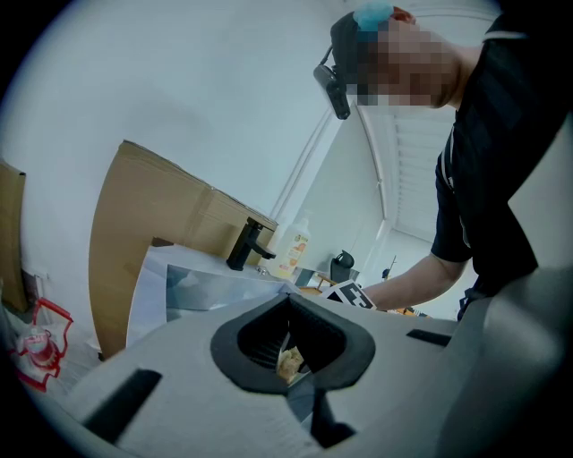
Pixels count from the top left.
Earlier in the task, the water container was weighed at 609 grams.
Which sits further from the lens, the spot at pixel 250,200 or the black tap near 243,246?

the spot at pixel 250,200

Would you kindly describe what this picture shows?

A tilted, wide-angle view shows a person in a dark short-sleeved top and headgear leaning over a work area with a black tap, a bottle and a large sheet of cardboard, with part of a gripper in the foreground.

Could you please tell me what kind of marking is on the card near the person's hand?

It has a blocky black-and-white pattern.

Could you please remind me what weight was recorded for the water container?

The water container was recorded at 609 grams.

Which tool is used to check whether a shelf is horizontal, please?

A spirit level.

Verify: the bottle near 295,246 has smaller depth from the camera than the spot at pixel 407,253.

yes

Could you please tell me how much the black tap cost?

I'm sorry, but the price of the tap can't be told from a photo.

